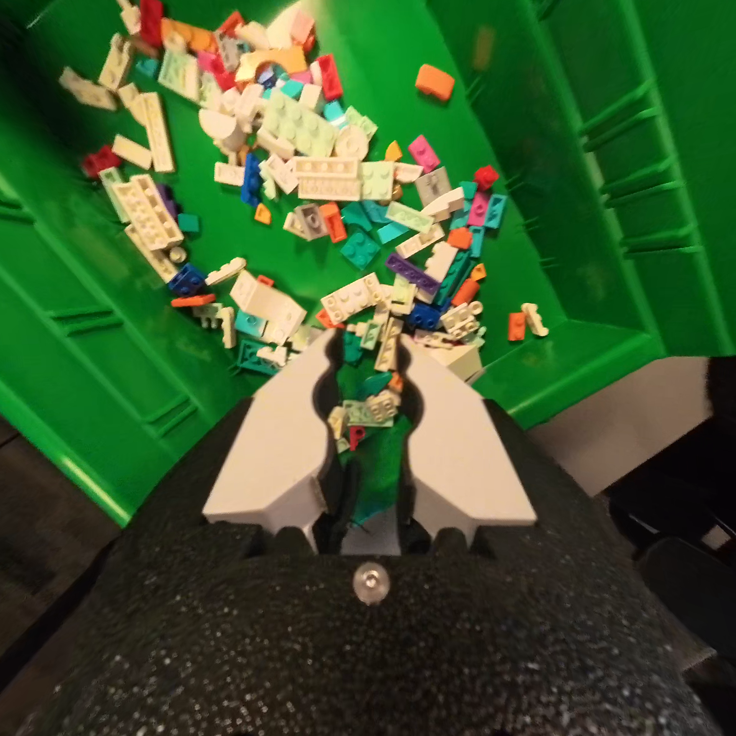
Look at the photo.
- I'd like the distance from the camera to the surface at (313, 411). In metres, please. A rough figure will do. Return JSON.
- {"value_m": 0.09}
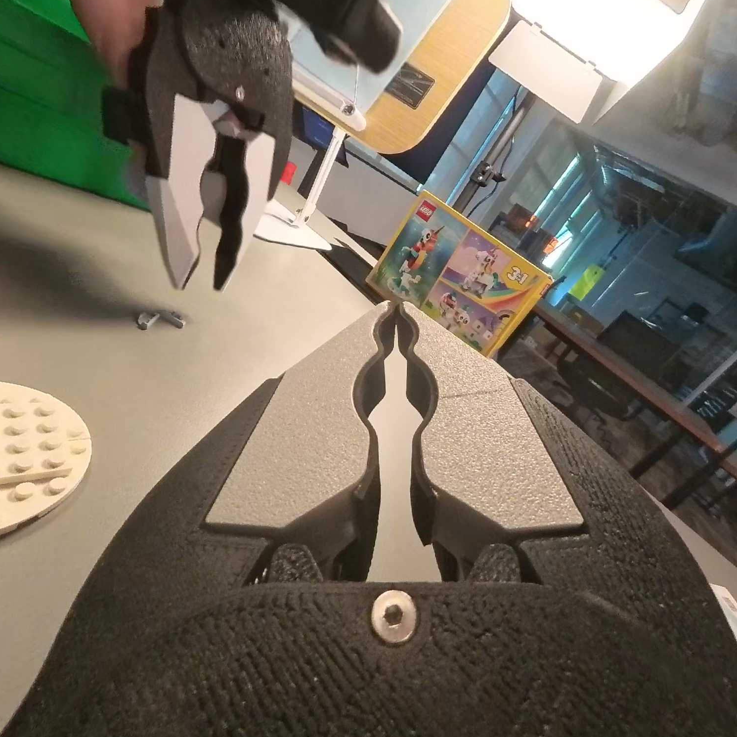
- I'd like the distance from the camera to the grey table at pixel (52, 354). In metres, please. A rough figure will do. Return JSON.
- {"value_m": 0.19}
